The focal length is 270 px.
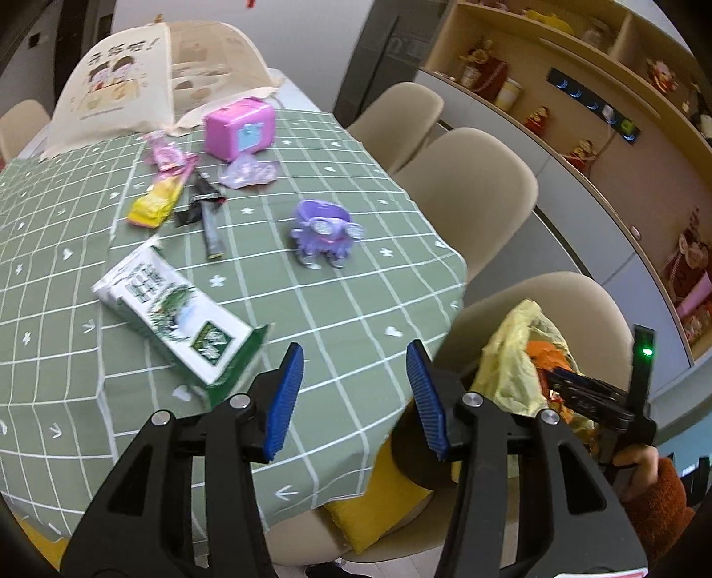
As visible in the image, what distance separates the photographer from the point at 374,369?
0.761 ft

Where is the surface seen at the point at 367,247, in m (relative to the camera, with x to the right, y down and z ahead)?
(0.016, -0.043, 0.324)

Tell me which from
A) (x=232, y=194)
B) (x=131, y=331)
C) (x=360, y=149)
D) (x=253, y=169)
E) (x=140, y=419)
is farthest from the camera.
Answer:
(x=360, y=149)

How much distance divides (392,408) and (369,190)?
0.314 meters

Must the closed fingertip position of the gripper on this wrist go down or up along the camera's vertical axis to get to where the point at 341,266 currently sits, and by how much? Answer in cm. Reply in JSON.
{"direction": "up", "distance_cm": 5.4}

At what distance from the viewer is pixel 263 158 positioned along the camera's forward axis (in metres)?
0.375

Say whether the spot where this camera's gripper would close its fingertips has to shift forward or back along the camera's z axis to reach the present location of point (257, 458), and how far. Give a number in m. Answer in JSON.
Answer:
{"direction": "back", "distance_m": 0.069}

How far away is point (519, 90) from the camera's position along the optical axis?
83.7 centimetres

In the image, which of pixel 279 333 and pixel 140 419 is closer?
pixel 140 419

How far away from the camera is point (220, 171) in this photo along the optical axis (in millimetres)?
328

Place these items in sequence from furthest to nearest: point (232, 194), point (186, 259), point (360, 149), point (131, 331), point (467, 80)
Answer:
point (467, 80), point (360, 149), point (232, 194), point (186, 259), point (131, 331)

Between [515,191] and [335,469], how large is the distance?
708mm

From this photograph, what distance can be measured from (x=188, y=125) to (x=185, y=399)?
1.518 feet

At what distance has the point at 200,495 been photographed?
0.407 feet

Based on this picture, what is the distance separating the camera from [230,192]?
12.15 inches

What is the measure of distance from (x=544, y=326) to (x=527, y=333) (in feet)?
0.424

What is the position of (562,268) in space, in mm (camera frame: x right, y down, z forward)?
(671, -49, 693)

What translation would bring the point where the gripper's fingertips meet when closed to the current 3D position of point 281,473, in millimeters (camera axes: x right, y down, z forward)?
(-52, 100, 25)

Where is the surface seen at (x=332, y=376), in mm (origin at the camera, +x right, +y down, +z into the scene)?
(-17, 76, 216)

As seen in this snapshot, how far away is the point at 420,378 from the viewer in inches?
3.77

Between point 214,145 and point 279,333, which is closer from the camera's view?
point 279,333

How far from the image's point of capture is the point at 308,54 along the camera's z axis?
1.413m

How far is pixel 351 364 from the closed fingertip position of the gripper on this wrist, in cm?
10.3

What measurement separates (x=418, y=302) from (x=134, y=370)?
0.285 meters

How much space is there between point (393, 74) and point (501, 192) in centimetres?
113.1

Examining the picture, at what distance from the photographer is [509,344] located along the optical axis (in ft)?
0.744
